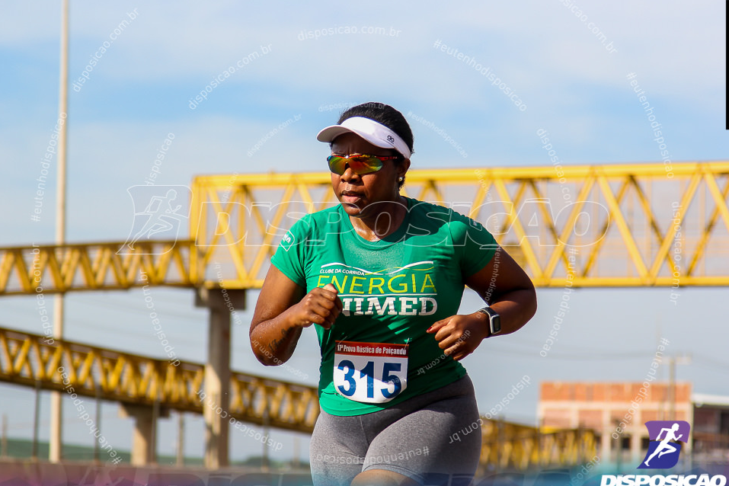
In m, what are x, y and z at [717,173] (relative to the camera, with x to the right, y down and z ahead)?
(9.46, -1.87, 30.38)

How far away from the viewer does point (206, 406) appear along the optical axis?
34802 millimetres

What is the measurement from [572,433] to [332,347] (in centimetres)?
2747

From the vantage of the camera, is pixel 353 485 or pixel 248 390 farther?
pixel 248 390

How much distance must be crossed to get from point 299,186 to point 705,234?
1129cm

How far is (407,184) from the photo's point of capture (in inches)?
1280

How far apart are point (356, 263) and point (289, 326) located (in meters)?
0.33

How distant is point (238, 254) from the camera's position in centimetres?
3304

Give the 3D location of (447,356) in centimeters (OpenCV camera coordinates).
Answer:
(29, 40, 402)

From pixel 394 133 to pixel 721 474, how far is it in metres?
2.24

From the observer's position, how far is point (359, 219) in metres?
4.11

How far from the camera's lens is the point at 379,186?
4.09 m

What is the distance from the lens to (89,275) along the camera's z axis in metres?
32.5

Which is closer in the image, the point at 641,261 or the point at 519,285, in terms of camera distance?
the point at 519,285

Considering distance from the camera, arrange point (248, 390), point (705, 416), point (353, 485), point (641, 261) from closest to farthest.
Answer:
point (353, 485) < point (641, 261) < point (248, 390) < point (705, 416)

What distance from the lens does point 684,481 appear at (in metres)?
4.85

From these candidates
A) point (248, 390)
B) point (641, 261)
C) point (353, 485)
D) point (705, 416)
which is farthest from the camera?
point (705, 416)

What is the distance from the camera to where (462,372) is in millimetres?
4095

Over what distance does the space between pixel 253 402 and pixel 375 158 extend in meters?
32.6

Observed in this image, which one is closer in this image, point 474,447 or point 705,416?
point 474,447

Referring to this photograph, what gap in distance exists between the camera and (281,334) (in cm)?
397

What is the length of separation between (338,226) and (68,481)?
1786 millimetres

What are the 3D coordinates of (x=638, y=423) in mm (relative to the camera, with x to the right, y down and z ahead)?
(16023, 10571, 66267)
